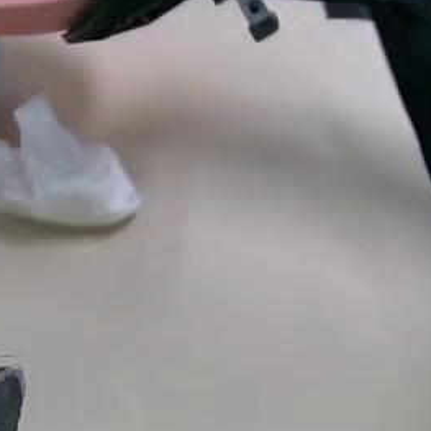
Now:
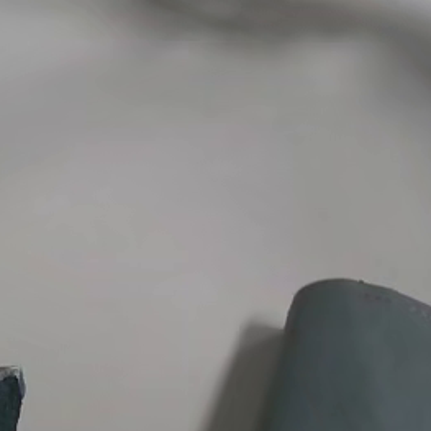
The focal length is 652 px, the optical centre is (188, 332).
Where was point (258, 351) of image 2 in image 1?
out of view
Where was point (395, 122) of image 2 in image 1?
[190, 224]
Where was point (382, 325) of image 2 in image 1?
out of view
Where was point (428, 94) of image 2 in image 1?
[209, 182]
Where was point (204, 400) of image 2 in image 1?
out of view
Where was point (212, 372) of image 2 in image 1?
out of view
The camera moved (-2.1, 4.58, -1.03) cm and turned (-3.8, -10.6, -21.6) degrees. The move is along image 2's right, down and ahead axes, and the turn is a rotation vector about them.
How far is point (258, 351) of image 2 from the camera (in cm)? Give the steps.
Match in image 1: out of view, so can't triangulate
Depth by eye: about 22.1 cm
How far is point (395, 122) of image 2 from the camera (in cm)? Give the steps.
Match in image 1: (190, 224)
Lens distortion: small
With the camera's turn undone = (190, 224) rotated by (3.8, 10.6, 21.6) degrees = (360, 209)
Parallax in y = 209 - 122 = 87 px
Pixels from centre = 209 - 332 = -123 px
Depth = (focal length * move down - pixels from centre * move ahead) / parallax = (652 * 4.58 - (-123) * (-1.03)) / 87 = (2986.16 - 126.69) / 87 = 2859.47 / 87 = 32.9 cm
